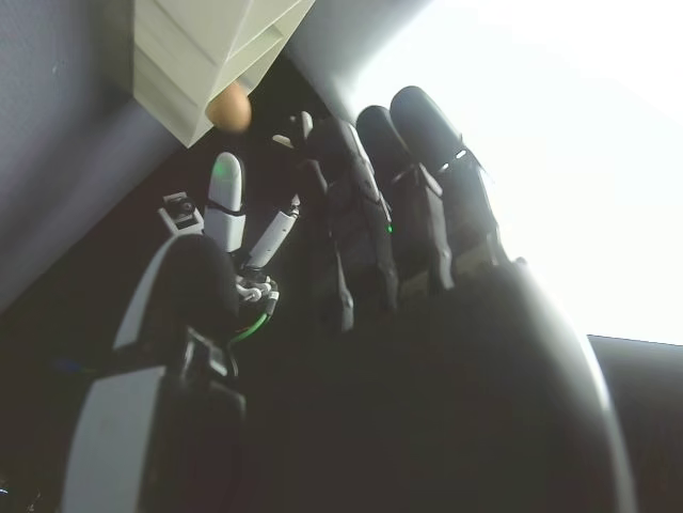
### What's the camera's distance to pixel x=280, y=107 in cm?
It's roughly 75.0 cm from the lens.

